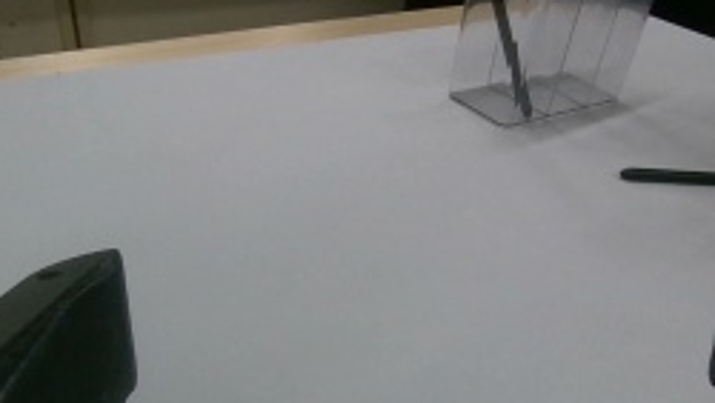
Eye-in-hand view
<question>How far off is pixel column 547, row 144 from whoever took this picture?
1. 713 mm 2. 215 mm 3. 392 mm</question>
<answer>3</answer>
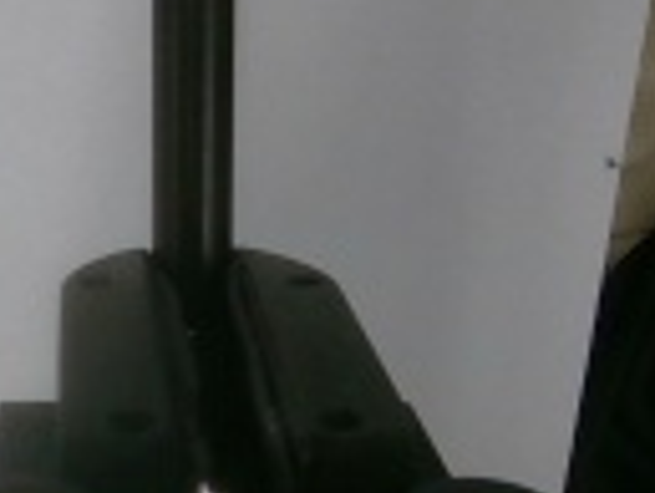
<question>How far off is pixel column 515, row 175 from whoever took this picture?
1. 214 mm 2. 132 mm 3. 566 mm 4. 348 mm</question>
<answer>1</answer>
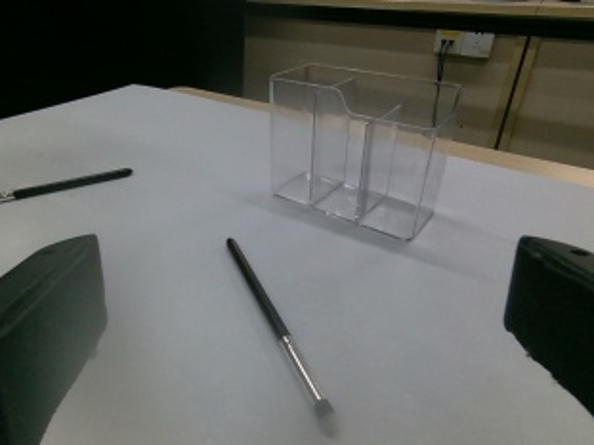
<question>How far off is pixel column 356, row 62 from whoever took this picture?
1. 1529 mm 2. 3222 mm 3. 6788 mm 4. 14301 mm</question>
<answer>1</answer>
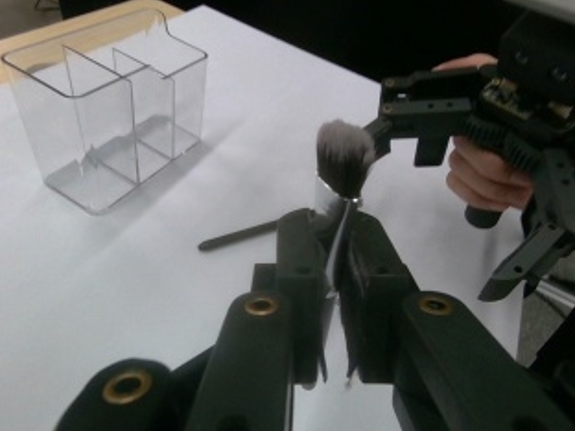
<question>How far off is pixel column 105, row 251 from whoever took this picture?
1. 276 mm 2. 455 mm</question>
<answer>1</answer>
